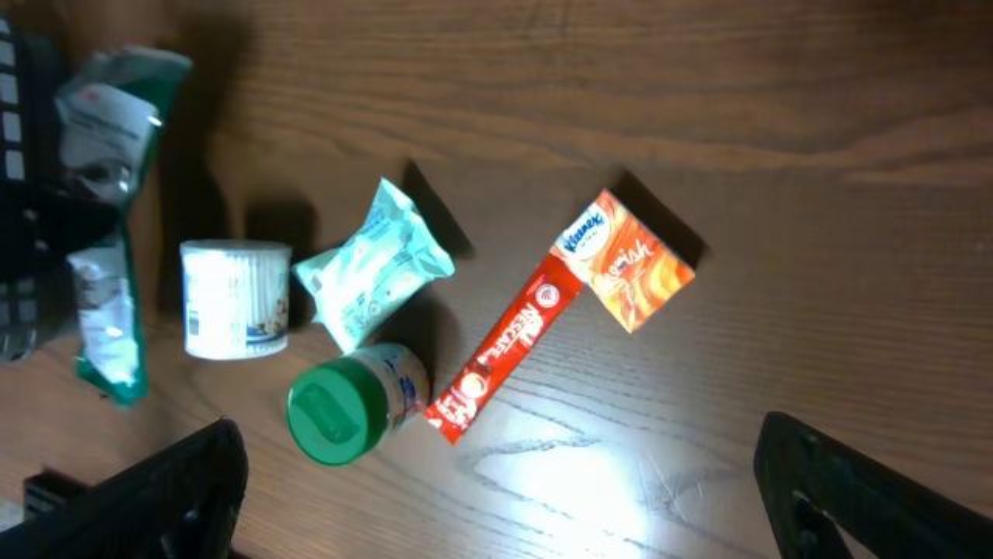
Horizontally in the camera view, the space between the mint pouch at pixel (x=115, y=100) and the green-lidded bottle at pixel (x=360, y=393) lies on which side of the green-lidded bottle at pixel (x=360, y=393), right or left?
left
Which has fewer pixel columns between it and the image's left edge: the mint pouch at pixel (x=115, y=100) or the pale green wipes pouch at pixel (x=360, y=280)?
the mint pouch
